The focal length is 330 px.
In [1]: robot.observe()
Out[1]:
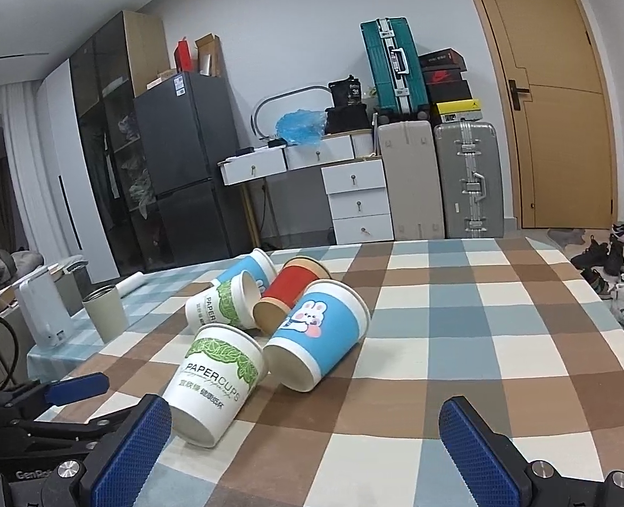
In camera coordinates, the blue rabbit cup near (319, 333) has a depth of 10.0 inches.
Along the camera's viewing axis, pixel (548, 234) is 73.8 inches out.
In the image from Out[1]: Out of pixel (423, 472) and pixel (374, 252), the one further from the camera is pixel (374, 252).
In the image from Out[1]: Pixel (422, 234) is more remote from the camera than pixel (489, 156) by 10.8 inches.
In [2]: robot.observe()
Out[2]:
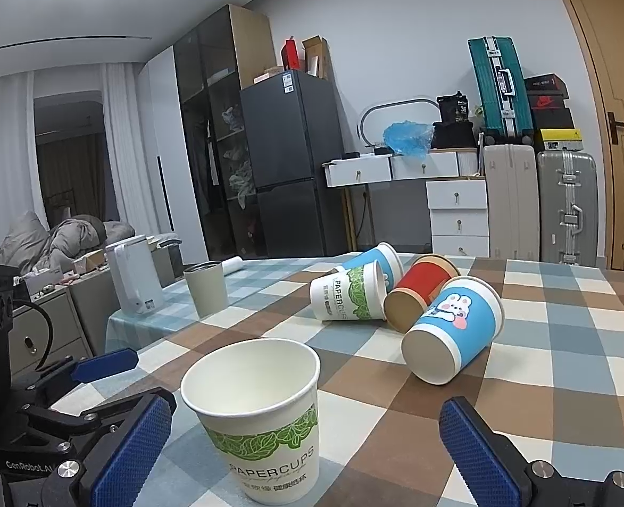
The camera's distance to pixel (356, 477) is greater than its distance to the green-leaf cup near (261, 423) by 1.4 inches.
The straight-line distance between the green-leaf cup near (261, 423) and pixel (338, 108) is 103.2 inches.
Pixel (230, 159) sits 103.1 inches from the camera.
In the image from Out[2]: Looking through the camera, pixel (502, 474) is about 2.2 inches away.
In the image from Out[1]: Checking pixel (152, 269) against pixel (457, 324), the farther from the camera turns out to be pixel (152, 269).
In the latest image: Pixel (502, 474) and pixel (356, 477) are 5.3 inches apart.
